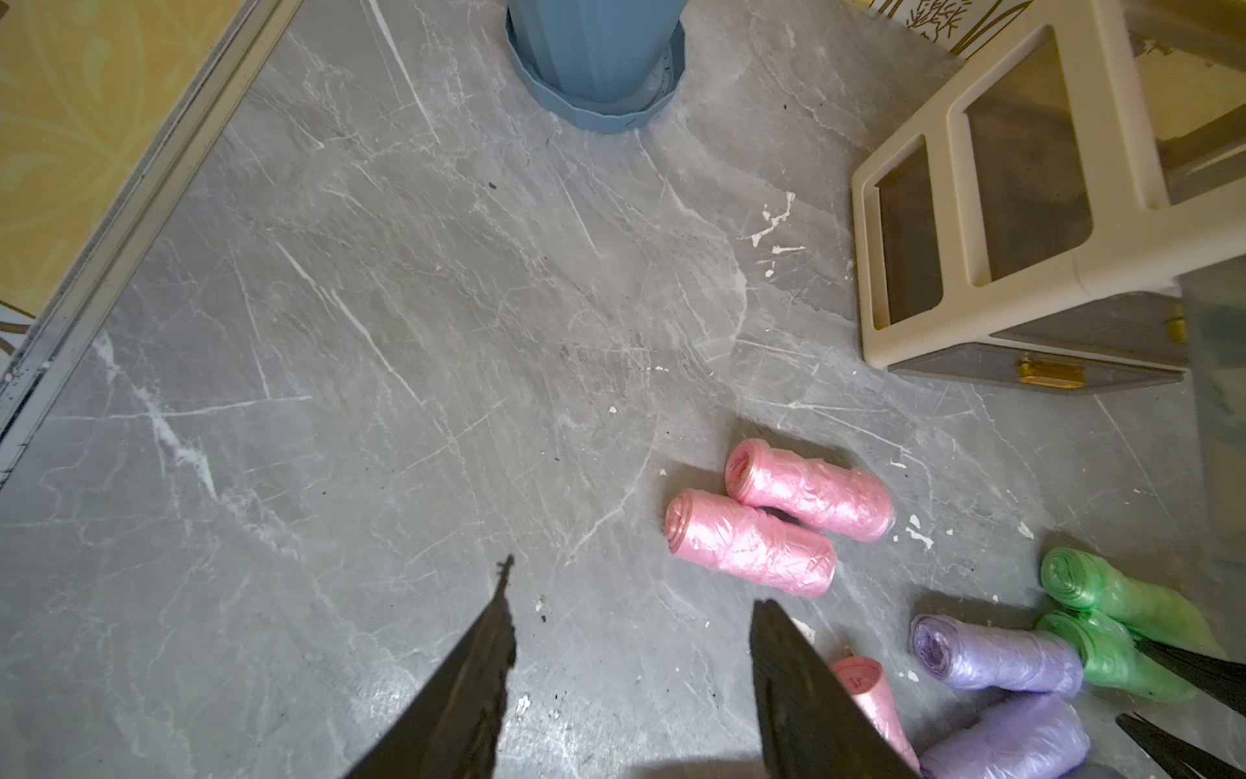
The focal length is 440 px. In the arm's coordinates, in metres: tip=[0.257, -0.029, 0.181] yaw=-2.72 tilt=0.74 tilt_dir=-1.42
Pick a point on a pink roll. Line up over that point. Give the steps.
Pink roll: at (720, 533)
Spot straight below the gripper: (559, 540)
Offset right in the image ~ 0.088 m
Offset up in the image ~ 0.004 m
Image right, in the arm's axes = (cos(yaw), sin(yaw)) = (cos(-2.72), sin(-2.72)) = (-0.912, -0.409)
Image up, in the arm's axes = (-sin(yaw), cos(yaw)) = (0.409, -0.912)
Move = offset right * image right + offset up * image up = 0.088 * (-0.912, -0.409) + 0.004 * (0.409, -0.912) = (-0.079, -0.040) m
Goal = tip + move = (0.257, -0.029) + (-0.079, -0.040) = (0.178, -0.069) m
Length of the move = sqrt((-0.079)**2 + (-0.040)**2) = 0.089 m
Lined up already (within 0.02 m)? 0.089 >= 0.02, so no
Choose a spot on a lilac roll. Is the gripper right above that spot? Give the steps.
Lilac roll: at (971, 655)
Spot straight below the gripper: (559, 540)
Offset right in the image ~ 0.249 m
Offset up in the image ~ -0.067 m
Image right, in the arm's axes = (cos(yaw), sin(yaw)) = (cos(-2.72), sin(-2.72)) = (-0.912, -0.409)
Image up, in the arm's axes = (-sin(yaw), cos(yaw)) = (0.409, -0.912)
Move = offset right * image right + offset up * image up = 0.249 * (-0.912, -0.409) + (-0.067) * (0.409, -0.912) = (-0.254, -0.041) m
Goal = tip + move = (0.257, -0.029) + (-0.254, -0.041) = (0.003, -0.070) m
Length of the move = sqrt((-0.254)**2 + (-0.041)**2) = 0.257 m
Lined up (within 0.02 m)? 0.257 >= 0.02, so no
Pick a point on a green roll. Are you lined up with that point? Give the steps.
Green roll: at (1118, 667)
Spot straight below the gripper: (559, 540)
Offset right in the image ~ 0.371 m
Offset up in the image ~ -0.083 m
Image right, in the arm's axes = (cos(yaw), sin(yaw)) = (cos(-2.72), sin(-2.72)) = (-0.912, -0.409)
Image up, in the arm's axes = (-sin(yaw), cos(yaw)) = (0.409, -0.912)
Move = offset right * image right + offset up * image up = 0.371 * (-0.912, -0.409) + (-0.083) * (0.409, -0.912) = (-0.372, -0.076) m
Goal = tip + move = (0.257, -0.029) + (-0.372, -0.076) = (-0.115, -0.105) m
Length of the move = sqrt((-0.372)**2 + (-0.076)**2) = 0.380 m
Lined up (within 0.02 m)? 0.380 >= 0.02, so no
